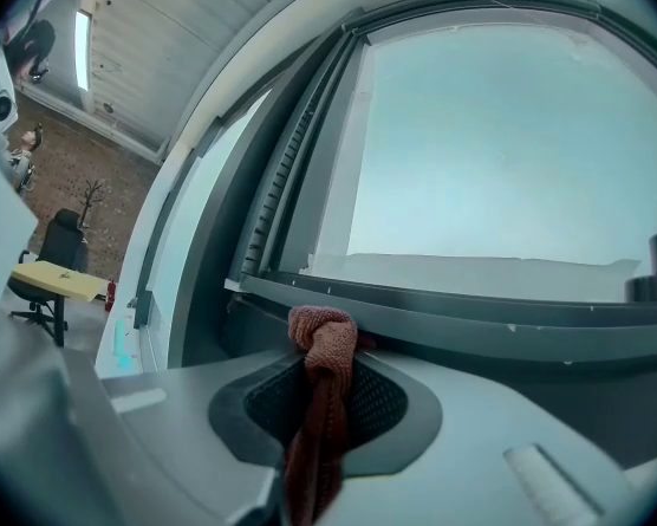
Query: 12 centimeters: is the red-brown cloth at (314, 423) farther than that from the camera? Return a boolean.
Result: False
Query: How far is point (405, 376) from me, looking through this camera?
Result: The camera is 6.2 centimeters from point (405, 376).
Query: Is point (235, 260) out past 10 centimeters from the camera? Return a boolean.
Result: True
Query: What's the distance from my viewpoint to point (177, 293)?
Result: 19.4 centimeters or so.
Query: What distance is there between the red-brown cloth at (314, 423) and point (469, 124)?
Result: Somewhere around 32.5 centimeters.
Query: Compare the depth of point (184, 181) and point (469, 124). Which is farther?
Result: Point (184, 181), it's more distant.
Query: Tell me whether point (442, 370) is closer to the camera than point (346, 210). Return a boolean.
Result: True
